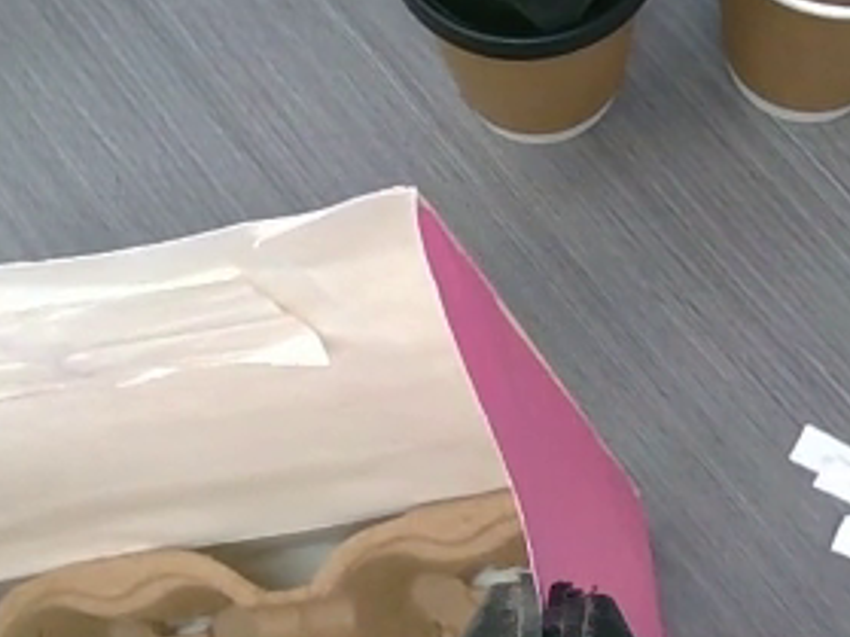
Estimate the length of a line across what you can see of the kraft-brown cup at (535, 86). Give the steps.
Real span: about 5.8 cm
Opposite edges: (462, 94), (623, 78)
Span in the image = sqrt((623 - 462)^2 + (94 - 78)^2) = 162 px
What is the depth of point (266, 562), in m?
0.372
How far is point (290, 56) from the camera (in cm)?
46.7
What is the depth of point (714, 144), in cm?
45.4
